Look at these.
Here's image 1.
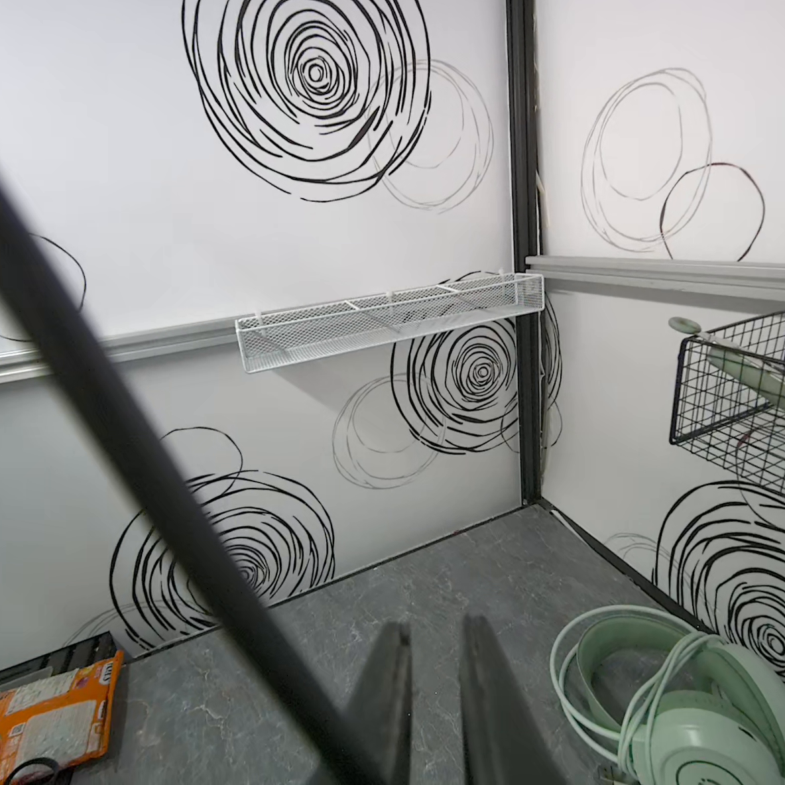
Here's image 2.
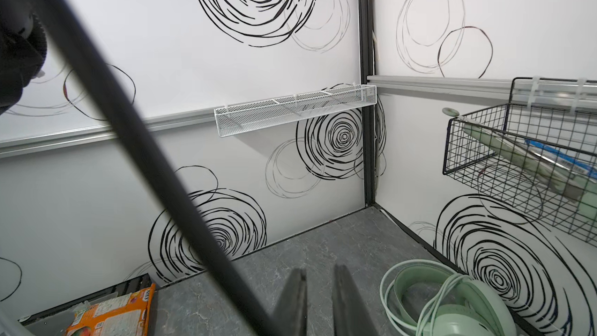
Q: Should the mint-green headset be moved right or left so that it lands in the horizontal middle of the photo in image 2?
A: Left.
